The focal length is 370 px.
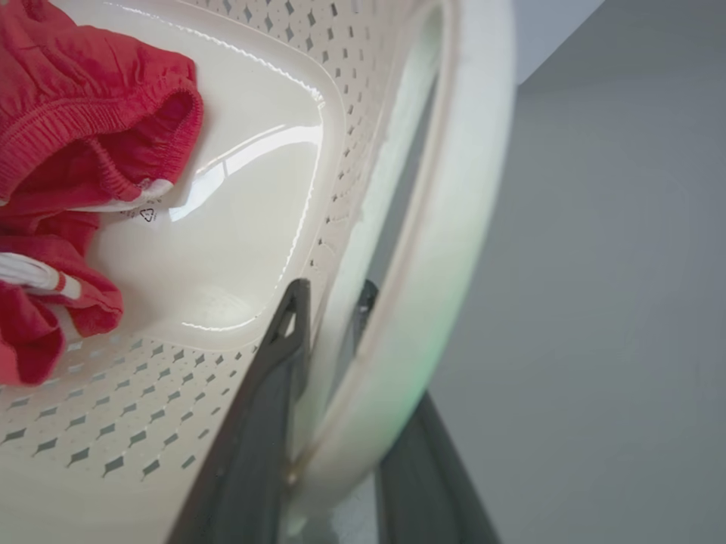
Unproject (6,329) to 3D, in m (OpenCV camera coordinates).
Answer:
(-0.162, 0.027, 0.151)

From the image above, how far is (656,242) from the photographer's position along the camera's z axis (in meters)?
0.445

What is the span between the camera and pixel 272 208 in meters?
0.248

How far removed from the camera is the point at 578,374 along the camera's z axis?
16.03 inches

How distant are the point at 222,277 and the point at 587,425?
0.386 meters

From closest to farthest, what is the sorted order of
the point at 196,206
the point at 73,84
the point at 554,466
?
the point at 73,84, the point at 196,206, the point at 554,466

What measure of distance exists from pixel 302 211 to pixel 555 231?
0.312 metres

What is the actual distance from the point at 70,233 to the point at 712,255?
2.046 feet

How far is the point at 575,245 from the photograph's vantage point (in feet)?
1.422

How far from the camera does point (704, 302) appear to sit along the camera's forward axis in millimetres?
441

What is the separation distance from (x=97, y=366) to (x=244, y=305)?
0.296 feet

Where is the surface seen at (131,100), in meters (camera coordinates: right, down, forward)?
(-0.136, -0.101, 0.203)

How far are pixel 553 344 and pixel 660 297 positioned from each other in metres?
0.139

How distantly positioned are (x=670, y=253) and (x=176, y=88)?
521mm

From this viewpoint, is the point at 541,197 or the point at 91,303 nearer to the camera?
the point at 91,303

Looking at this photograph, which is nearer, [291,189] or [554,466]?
[291,189]

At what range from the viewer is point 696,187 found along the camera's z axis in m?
0.464

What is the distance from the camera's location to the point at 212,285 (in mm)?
239

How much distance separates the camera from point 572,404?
1.308ft

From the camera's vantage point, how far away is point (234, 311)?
0.241 m

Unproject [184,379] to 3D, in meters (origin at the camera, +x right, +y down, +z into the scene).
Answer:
(-0.101, 0.061, 0.202)

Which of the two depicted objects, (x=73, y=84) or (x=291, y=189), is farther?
(x=291, y=189)

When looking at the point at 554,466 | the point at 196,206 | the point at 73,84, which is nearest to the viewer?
the point at 73,84
